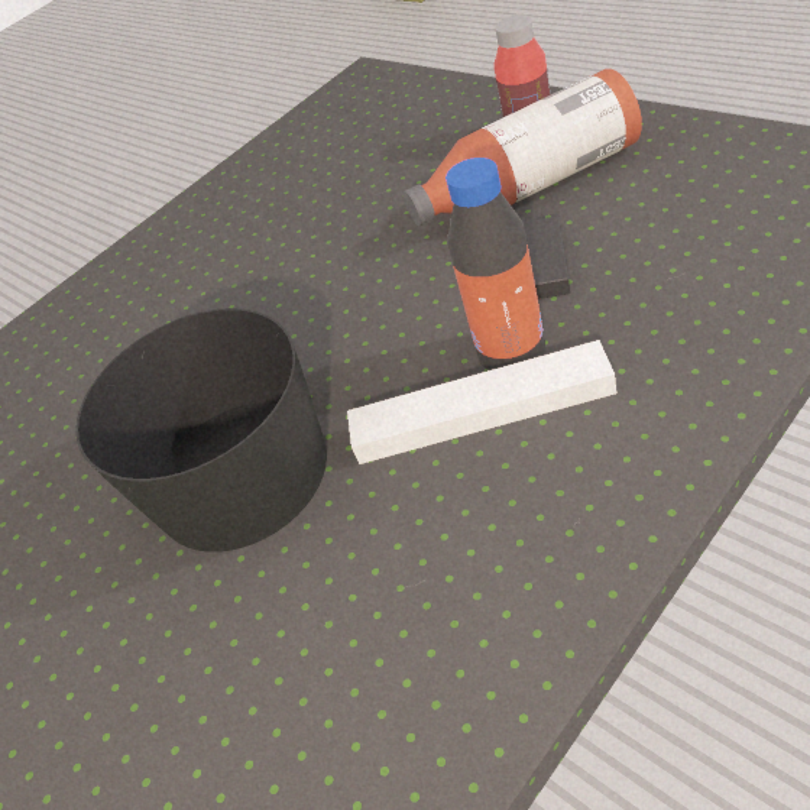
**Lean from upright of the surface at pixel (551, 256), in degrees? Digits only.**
90

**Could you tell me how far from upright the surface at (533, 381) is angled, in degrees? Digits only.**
90

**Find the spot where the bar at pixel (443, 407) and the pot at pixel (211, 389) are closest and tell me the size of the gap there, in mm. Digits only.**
19

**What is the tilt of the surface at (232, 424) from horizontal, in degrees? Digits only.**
0

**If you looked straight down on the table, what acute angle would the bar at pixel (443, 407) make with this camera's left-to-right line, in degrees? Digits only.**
8

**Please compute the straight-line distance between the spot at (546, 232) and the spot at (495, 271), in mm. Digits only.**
151

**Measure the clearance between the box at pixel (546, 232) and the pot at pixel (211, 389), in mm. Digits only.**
174

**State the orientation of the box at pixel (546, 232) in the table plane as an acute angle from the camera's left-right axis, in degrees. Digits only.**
88

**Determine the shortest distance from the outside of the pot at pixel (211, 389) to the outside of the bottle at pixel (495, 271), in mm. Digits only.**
110

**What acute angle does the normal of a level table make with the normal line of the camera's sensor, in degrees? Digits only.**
45

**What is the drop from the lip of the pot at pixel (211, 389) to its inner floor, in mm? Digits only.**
81

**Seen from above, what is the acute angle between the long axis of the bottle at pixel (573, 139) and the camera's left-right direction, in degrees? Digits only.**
25

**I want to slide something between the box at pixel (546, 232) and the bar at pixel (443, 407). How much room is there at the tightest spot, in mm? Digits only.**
71

